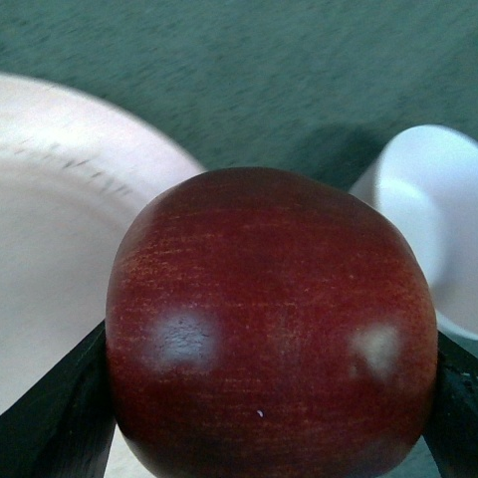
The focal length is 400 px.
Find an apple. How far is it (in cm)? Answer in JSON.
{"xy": [273, 336], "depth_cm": 6.9}
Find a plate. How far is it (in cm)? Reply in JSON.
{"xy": [29, 174], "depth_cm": 16.9}
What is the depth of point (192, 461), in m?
0.07
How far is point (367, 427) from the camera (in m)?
0.07
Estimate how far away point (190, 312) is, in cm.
7.1
